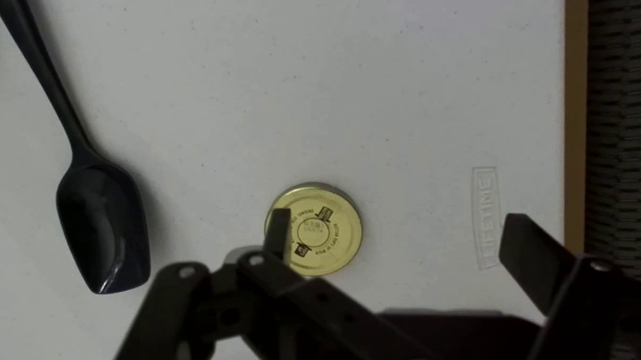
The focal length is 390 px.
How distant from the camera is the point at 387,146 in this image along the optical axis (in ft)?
0.81

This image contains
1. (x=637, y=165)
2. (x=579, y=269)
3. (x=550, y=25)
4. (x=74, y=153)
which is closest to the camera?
(x=579, y=269)

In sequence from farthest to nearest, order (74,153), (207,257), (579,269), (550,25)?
1. (207,257)
2. (74,153)
3. (550,25)
4. (579,269)

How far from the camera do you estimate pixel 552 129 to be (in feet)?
0.79

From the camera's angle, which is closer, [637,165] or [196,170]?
[196,170]

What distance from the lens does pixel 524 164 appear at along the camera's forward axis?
0.814 feet

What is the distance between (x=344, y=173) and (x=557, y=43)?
14.8cm

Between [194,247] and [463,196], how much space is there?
0.19m

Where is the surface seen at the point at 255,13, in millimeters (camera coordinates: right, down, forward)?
(-38, -97, 226)

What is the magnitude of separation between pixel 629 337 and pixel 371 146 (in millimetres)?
162

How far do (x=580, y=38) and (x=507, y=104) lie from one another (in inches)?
3.36

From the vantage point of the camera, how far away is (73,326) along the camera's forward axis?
11.67 inches

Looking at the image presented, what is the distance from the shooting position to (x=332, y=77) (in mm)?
236

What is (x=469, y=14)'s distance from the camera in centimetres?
22.3

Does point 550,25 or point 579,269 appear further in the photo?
point 550,25

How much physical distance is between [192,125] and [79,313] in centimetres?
17.2

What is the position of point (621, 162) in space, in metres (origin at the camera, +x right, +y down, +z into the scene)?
(0.246, -0.014, 0.315)

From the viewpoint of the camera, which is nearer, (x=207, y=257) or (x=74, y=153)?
(x=74, y=153)

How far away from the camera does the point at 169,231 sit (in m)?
0.27

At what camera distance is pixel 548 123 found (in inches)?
9.45

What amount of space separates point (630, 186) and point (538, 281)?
25.9cm

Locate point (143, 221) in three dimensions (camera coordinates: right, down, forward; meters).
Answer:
(-0.112, 0.026, 0.248)

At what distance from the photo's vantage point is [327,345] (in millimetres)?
82
